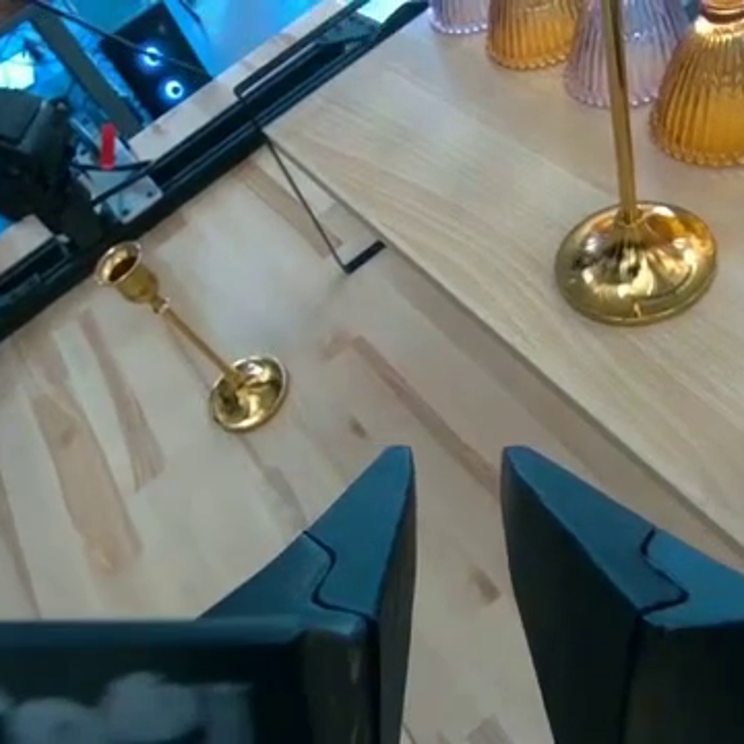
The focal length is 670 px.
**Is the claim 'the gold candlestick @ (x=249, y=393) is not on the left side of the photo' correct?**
No

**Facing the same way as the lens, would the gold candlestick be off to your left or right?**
Left

